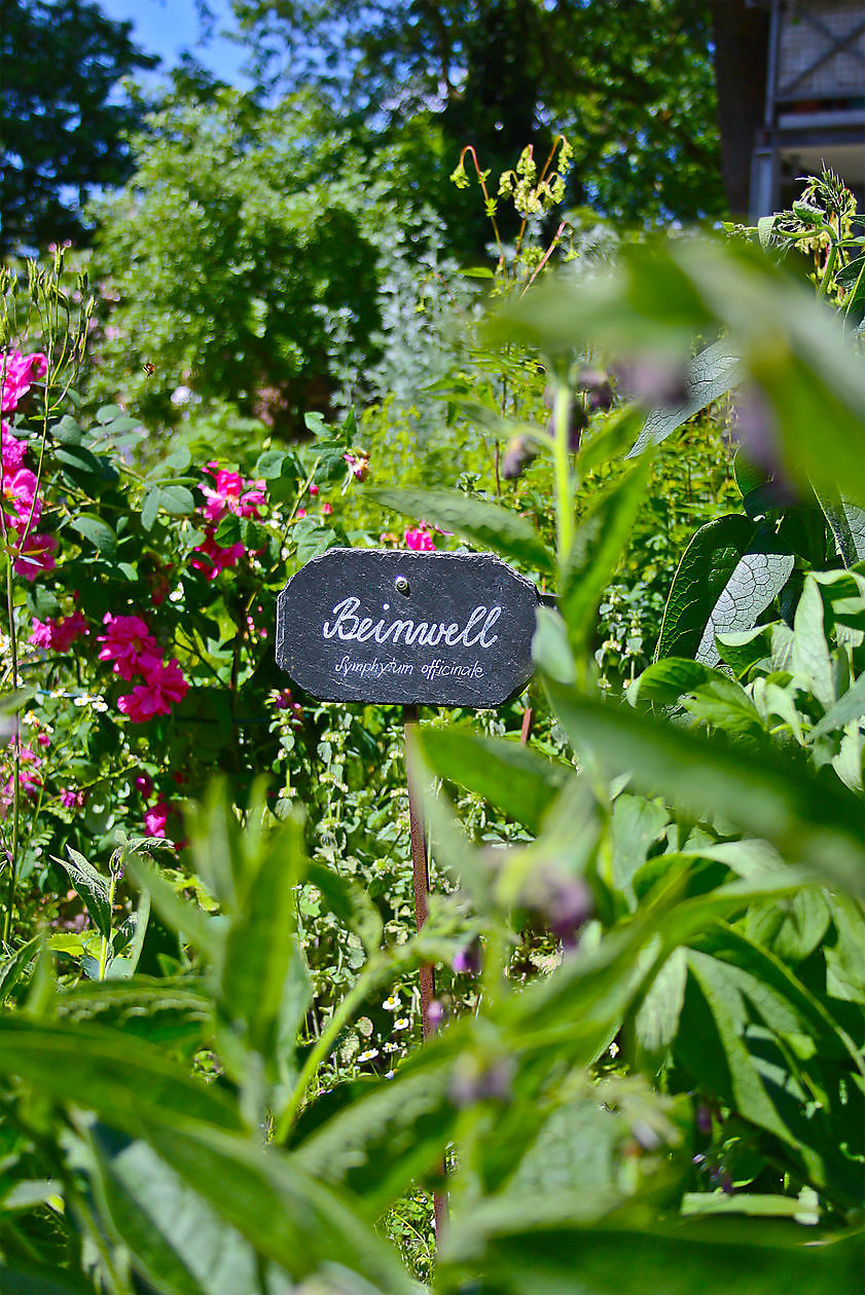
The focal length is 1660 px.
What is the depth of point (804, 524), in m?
1.114
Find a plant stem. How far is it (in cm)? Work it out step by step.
Position in the image: (562, 472)
Edge pixels: (560, 379), (563, 564)
Span in pixels = √((563 − 560)² + (564 − 379)²) = 185 px
Real span ≈ 8.2 cm
Distance from the camera = focal length × real span ÷ span in pixels = 1660 × 8.2 ÷ 185 = 73.6 cm
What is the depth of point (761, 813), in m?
0.552
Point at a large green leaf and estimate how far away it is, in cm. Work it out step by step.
Position in the image: (262, 939)
Edge pixels: (247, 1042), (288, 820)
Span in pixels = √((288 − 247)² + (1042 − 820)²) = 226 px
Real span ≈ 8.7 cm
Distance from the camera = focal length × real span ÷ span in pixels = 1660 × 8.7 ÷ 226 = 63.9 cm
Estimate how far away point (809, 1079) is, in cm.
73.5
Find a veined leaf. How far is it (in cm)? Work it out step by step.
Position in the image: (472, 522)
Edge pixels: (369, 489), (554, 559)
Span in pixels = √((554 − 369)² + (559 − 489)²) = 198 px
Real span ≈ 9.2 cm
Distance from the camera = focal length × real span ÷ span in pixels = 1660 × 9.2 ÷ 198 = 77.1 cm
